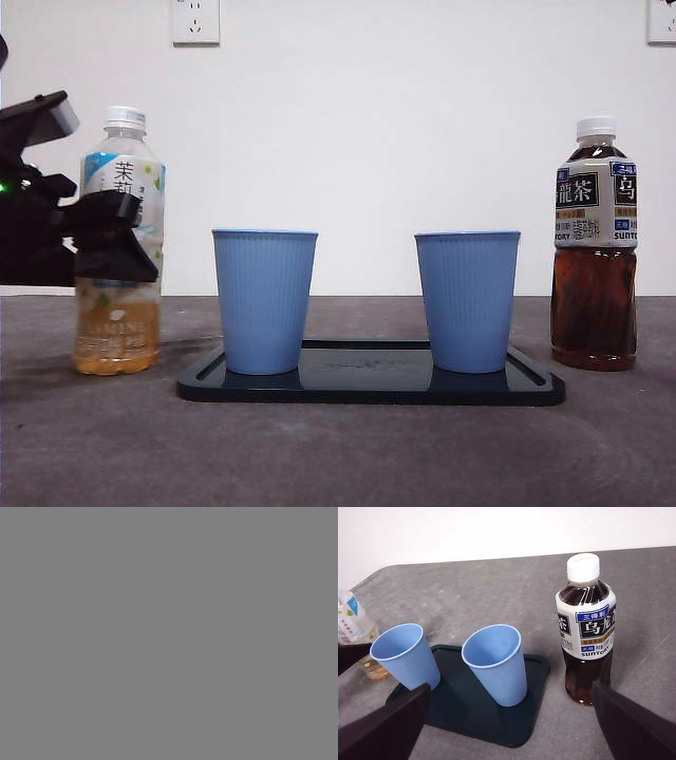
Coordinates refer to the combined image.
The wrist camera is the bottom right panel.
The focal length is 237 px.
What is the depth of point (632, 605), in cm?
47.4
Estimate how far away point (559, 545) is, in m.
0.694
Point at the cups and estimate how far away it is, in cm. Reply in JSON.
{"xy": [404, 655], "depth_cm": 34.5}
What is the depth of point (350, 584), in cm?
105.7
